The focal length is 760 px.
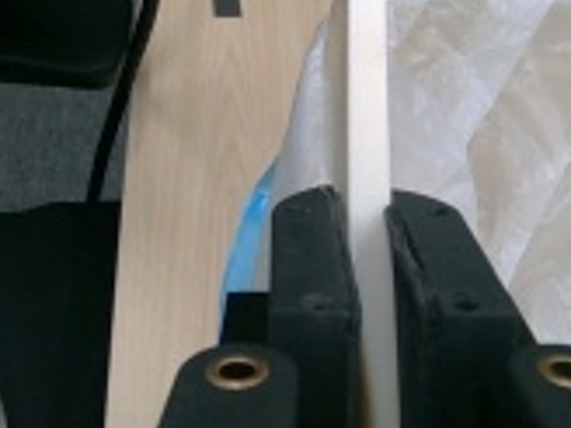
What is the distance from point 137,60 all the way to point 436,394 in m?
0.45

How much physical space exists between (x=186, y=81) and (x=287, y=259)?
0.46 metres

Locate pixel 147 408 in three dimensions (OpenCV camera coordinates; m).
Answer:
(-0.075, 0.107, 0.416)

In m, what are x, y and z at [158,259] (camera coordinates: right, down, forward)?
(-0.077, 0.028, 0.462)

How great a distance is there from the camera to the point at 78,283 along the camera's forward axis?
516 mm

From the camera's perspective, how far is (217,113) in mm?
524

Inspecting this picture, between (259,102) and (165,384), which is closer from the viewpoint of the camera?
(165,384)

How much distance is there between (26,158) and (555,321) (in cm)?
112.8

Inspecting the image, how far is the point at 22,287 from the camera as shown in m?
0.51

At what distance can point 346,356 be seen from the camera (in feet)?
0.26

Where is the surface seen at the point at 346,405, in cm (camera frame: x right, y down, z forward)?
(0.7, 2.1, 8.1)

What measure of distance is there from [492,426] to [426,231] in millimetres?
27

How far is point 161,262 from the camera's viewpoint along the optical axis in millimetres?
461

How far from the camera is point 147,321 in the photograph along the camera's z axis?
1.447 ft

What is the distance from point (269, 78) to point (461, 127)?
376mm

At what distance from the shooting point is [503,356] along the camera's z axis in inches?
3.02

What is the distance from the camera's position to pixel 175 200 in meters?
0.48

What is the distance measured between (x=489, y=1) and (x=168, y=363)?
1.006 feet

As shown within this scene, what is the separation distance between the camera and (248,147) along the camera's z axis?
0.51 meters

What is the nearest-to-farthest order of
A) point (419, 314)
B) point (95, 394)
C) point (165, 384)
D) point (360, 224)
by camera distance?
point (419, 314), point (360, 224), point (165, 384), point (95, 394)

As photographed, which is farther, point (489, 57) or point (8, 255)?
point (8, 255)

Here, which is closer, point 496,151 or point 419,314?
point 419,314

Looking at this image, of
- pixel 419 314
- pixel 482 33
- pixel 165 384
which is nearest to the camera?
pixel 419 314
